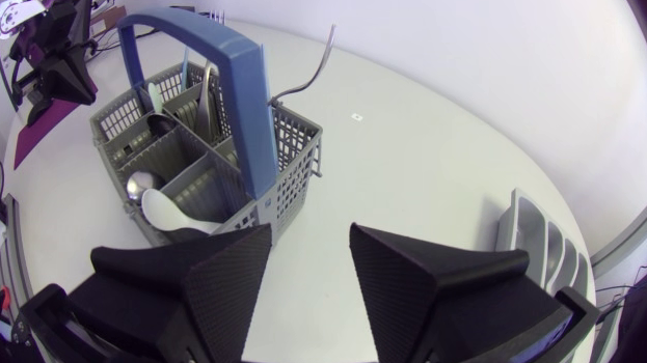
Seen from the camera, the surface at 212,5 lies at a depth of 68.7 cm.
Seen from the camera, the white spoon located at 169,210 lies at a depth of 14.3 cm.
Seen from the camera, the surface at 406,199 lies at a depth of 30.9 cm.
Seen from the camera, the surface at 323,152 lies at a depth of 33.7 cm.
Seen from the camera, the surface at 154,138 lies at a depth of 19.5 cm.
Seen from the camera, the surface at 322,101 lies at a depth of 41.4 cm.
